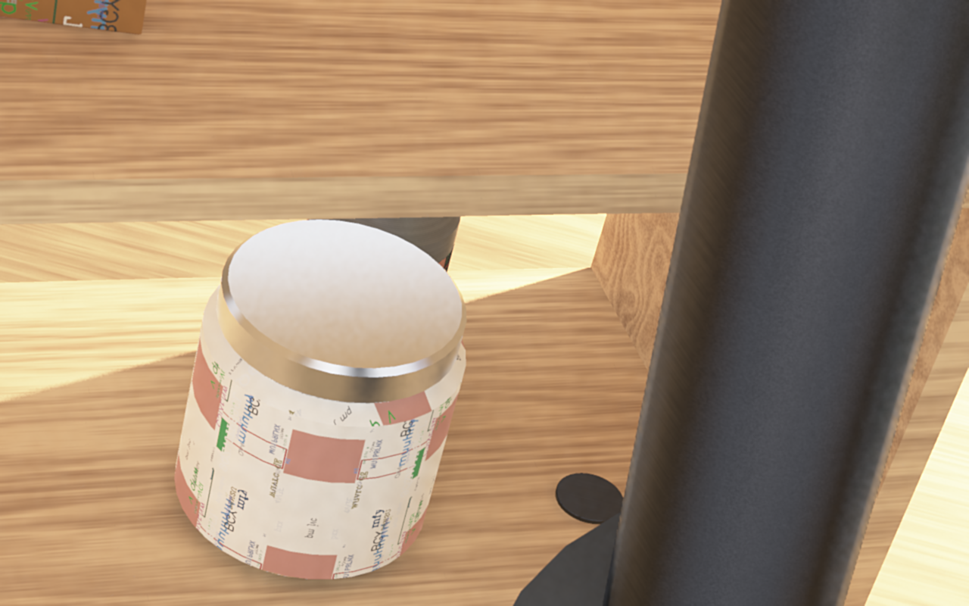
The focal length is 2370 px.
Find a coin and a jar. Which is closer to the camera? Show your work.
Coin: pixel (588, 498), depth ≈ 87.2 cm
Jar: pixel (321, 399), depth ≈ 76.0 cm
Compare the depths: 76.0 < 87.2
Closer to the camera: jar
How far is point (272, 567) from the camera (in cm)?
79.9
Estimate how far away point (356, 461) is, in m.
0.771
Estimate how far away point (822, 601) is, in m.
0.586
